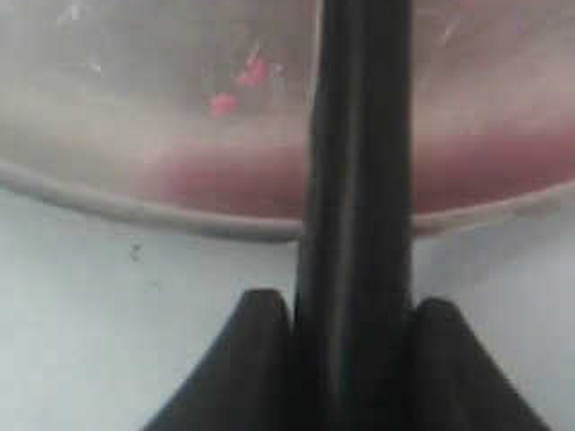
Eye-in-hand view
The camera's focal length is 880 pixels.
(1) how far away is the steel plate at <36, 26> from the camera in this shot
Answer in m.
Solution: 0.148 m
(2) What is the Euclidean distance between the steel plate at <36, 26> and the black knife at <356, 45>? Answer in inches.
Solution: 2.4 in
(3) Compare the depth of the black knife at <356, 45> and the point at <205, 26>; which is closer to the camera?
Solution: the black knife at <356, 45>
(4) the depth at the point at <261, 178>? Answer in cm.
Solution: 14.4 cm
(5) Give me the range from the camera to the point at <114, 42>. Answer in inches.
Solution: 5.8 in
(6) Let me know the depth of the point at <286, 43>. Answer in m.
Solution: 0.147 m
